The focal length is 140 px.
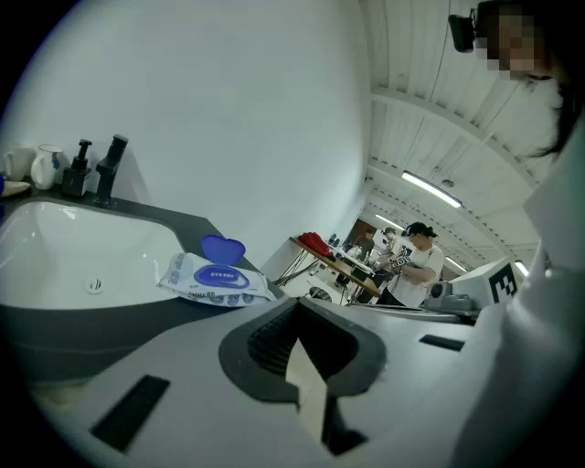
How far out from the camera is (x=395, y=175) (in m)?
2.454

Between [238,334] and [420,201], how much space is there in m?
4.541

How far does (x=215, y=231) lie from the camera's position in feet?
1.582

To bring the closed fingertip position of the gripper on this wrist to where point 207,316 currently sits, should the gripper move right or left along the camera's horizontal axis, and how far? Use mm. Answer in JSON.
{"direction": "left", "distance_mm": 146}

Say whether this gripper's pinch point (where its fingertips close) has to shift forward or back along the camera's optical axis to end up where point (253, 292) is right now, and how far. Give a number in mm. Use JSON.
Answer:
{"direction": "forward", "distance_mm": 151}

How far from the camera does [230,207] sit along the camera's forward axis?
2.089 ft

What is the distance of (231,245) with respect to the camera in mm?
331

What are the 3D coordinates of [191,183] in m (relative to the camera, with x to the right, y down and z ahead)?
(-0.378, -0.185, 0.426)

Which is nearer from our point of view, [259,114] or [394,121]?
[259,114]

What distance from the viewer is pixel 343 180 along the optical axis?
1833 mm

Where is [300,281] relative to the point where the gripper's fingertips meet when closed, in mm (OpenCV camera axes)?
(99, 763, 2106)

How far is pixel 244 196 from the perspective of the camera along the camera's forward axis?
67.4 centimetres

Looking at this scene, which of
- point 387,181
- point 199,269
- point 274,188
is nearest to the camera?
point 199,269

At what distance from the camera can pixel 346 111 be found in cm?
100.8

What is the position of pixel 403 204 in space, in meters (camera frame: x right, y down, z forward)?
(3.246, -0.853, 3.414)

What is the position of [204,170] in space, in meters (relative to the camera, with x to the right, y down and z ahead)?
(-0.338, -0.237, 0.442)

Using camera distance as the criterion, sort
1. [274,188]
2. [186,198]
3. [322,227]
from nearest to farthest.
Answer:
[186,198] → [274,188] → [322,227]

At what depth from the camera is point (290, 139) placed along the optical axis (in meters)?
0.706

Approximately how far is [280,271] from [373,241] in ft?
7.257

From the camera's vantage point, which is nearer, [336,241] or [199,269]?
[199,269]

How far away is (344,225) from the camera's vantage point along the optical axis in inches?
131.78

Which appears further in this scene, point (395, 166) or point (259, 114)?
point (395, 166)

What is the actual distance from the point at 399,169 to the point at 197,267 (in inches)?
140.89

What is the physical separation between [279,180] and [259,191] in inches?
6.50

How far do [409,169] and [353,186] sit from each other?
128.0 centimetres

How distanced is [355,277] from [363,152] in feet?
6.767

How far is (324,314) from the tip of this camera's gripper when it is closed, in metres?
0.033
